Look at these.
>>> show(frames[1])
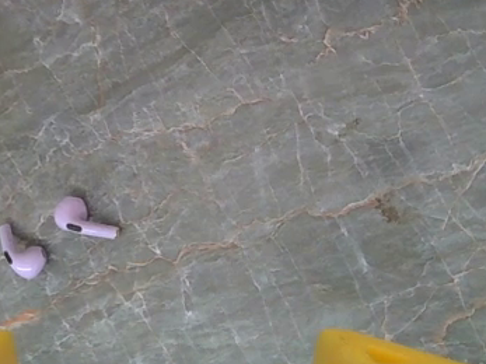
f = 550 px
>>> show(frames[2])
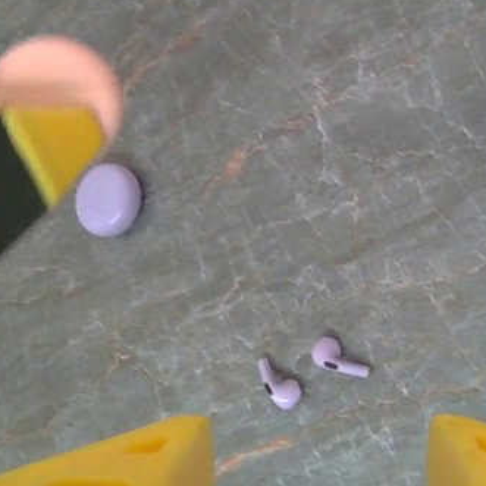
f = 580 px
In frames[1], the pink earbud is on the left.
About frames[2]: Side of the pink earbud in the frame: right.
